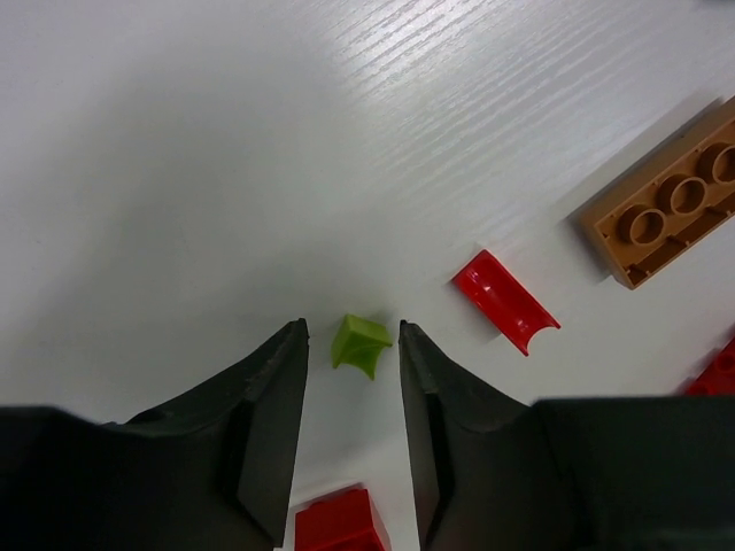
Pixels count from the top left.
Tell me the distance from the camera to the lime lego at (361, 344). Answer in inches.
=> 6
What depth would a depth sensor at the camera report for the spot at (341, 234)? Answer in inches.
=> 6
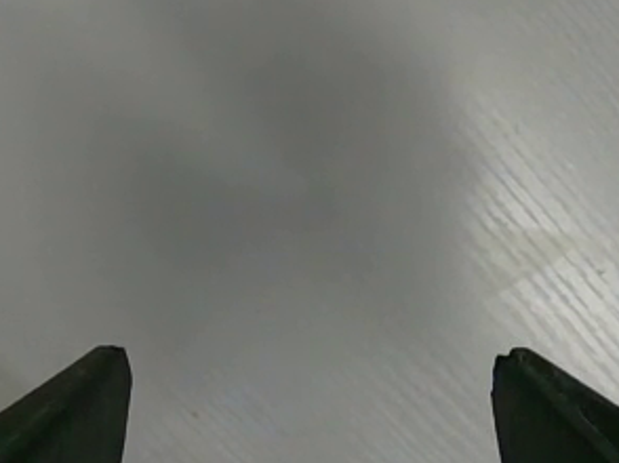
Tell me the distance from the camera to the spot at (407, 175). Answer in inches.
=> 11
What depth would a depth sensor at the camera report for the spot at (594, 169)? Answer in inches.
=> 11
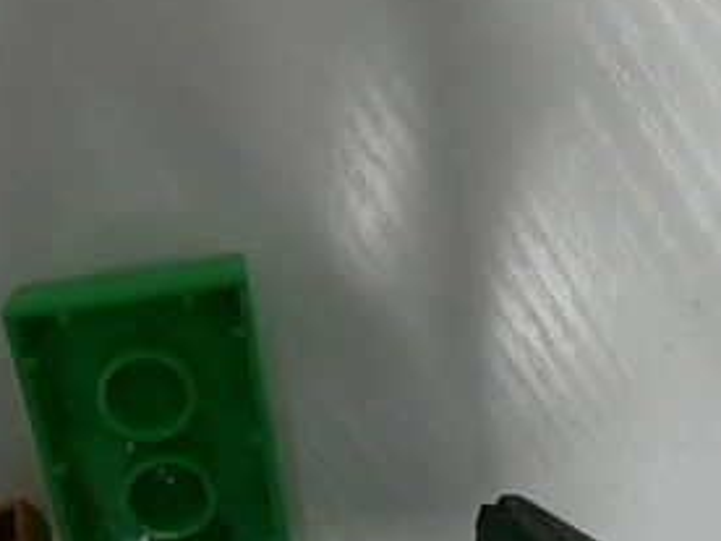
Tell me the distance from the camera to the spot at (184, 27). Answer in inches.
=> 5
What depth would a depth sensor at the camera report for the spot at (139, 453)? Answer in inches.
=> 6
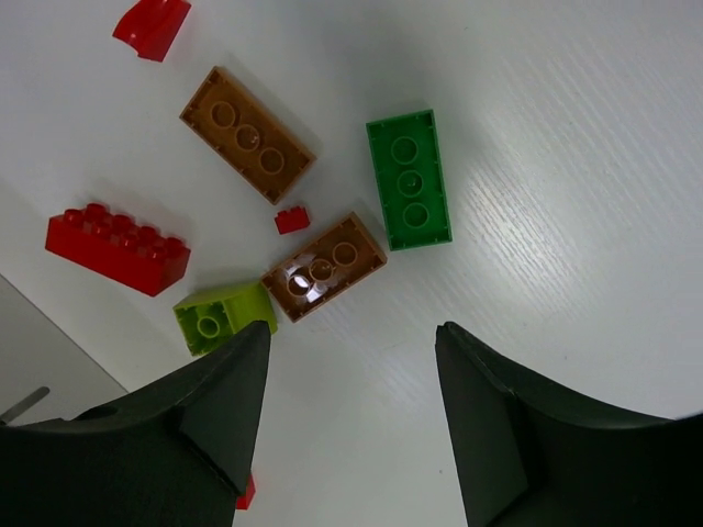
Tell me the distance from the camera to the dark green brick at (409, 181). Answer in inches.
=> 8
What depth would a depth sensor at the camera report for the long red brick at (116, 250)? Answer in inches.
=> 9
